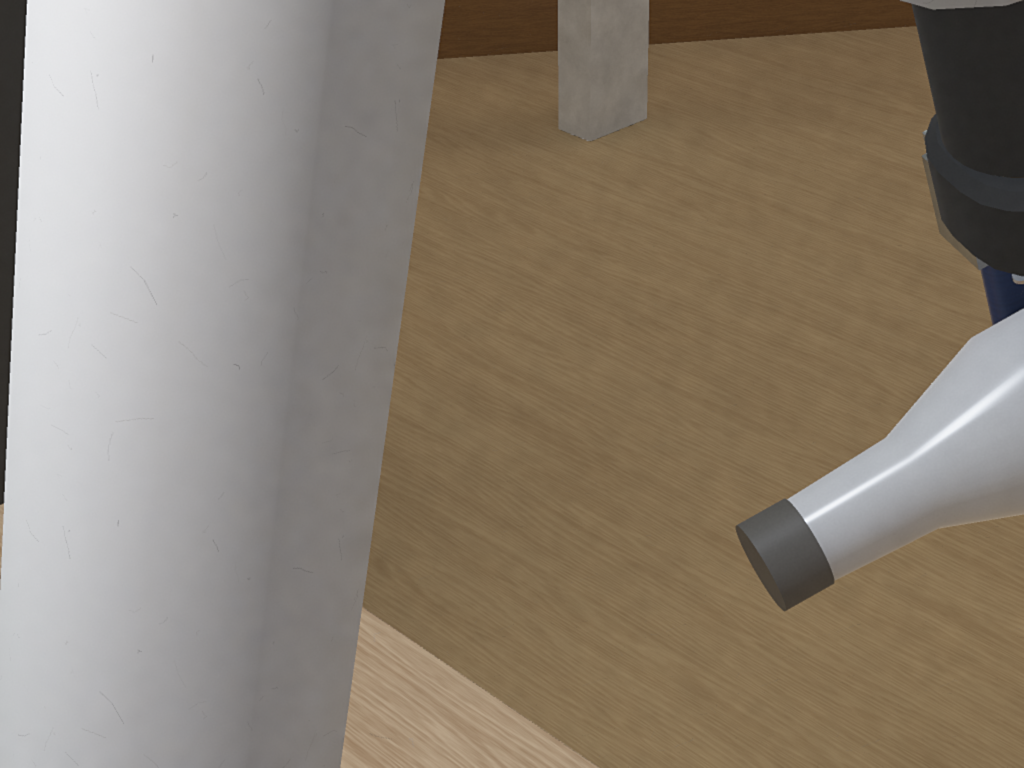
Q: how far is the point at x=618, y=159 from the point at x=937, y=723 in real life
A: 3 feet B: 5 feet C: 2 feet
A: B: 5 feet
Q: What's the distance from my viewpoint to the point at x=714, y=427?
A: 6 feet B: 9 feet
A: B: 9 feet
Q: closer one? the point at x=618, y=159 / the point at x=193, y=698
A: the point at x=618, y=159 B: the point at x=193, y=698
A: B: the point at x=193, y=698
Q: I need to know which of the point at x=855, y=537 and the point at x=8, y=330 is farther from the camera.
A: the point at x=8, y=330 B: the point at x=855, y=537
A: A: the point at x=8, y=330
